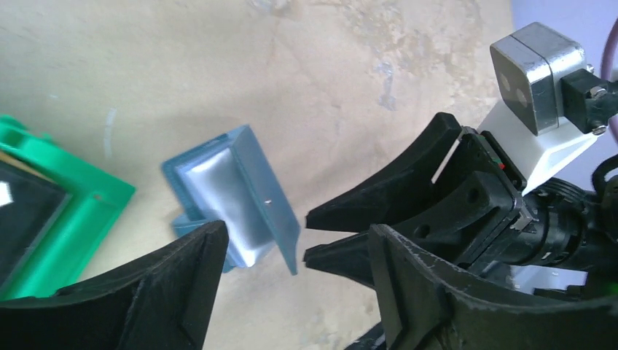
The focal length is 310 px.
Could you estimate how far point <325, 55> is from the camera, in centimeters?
31.9 cm
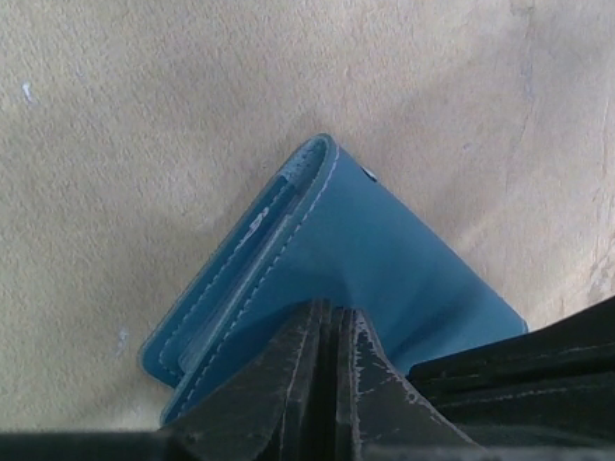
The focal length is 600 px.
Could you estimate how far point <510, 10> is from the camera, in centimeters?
18.7 cm
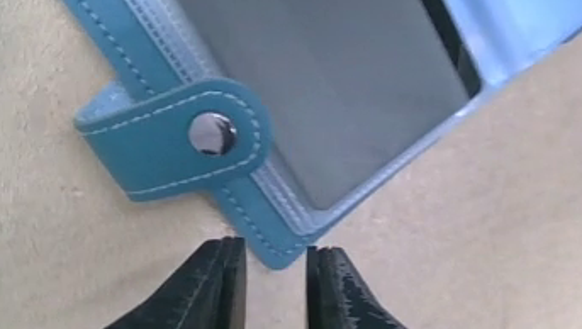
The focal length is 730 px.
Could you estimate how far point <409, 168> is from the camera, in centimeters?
19.7 cm
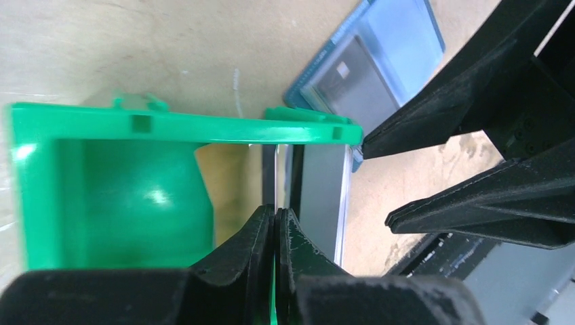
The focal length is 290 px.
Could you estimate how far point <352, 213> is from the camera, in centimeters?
29.0 cm
